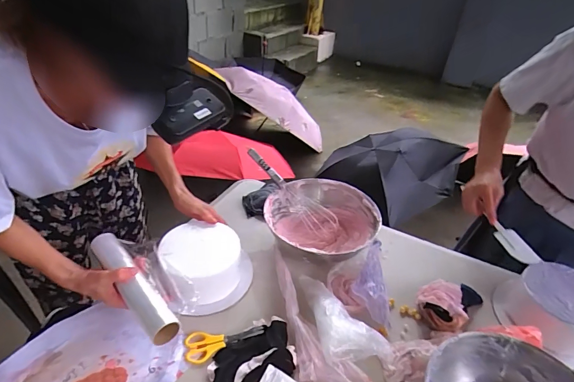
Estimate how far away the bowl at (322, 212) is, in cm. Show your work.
Edges: (264, 208), (381, 224)
Real size ≈ 26.1 cm
Size in the image = √((381 − 264)² + (224 − 208)²) = 118 px
Focal length ≈ 360 px
Depth = focal length × real size ÷ size in the image = 360 × 26.1 ÷ 118 = 79.6 cm
